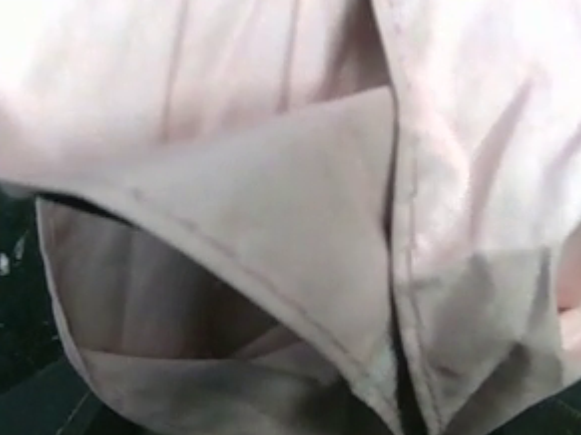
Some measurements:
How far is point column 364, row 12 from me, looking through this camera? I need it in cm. Around 9.7 cm.
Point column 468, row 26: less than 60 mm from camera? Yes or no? No.
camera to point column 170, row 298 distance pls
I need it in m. Around 0.103 m.
